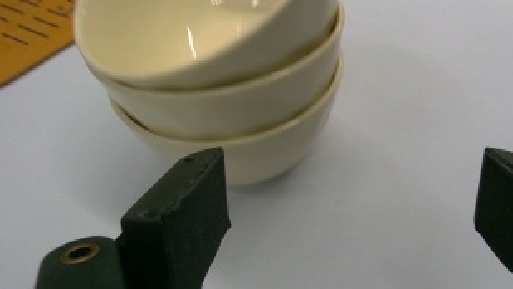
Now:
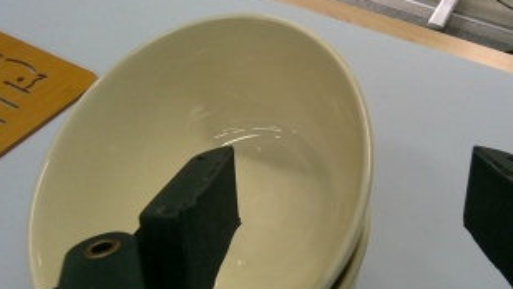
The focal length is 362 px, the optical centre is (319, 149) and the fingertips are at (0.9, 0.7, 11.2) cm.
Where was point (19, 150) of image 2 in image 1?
[60, 56]
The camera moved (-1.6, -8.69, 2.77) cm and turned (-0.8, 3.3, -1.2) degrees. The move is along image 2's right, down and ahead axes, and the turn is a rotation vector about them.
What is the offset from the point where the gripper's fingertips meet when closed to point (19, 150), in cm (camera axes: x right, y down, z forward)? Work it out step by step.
In image 1: (60, 56)
Lens distortion: small
With the camera's turn undone = (60, 56) rotated by (0.8, -3.3, 1.2) degrees = (28, 40)
Disparity in y = 40 − 150 = -110 px
Pixels from centre = 40 − 149 = -109 px
Depth = (focal length × move down − pixels from centre × move ahead) / disparity = (362 × (-8.69) − (-109) × 2.77) / (-110) = (-3145.78 − (-301.93)) / (-110) = -2843.85 / (-110) = 25.9 cm
Right of the camera ≈ -21.7 cm
Down from the camera ≈ 0.1 cm
Offset = (right, down, depth) − fingertips = (-21.7, 0.1, 25.9) − (0.9, 0.7, 11.2) = (-22.6, -0.6, 14.7) cm
Is that point where the fingertips would close? no
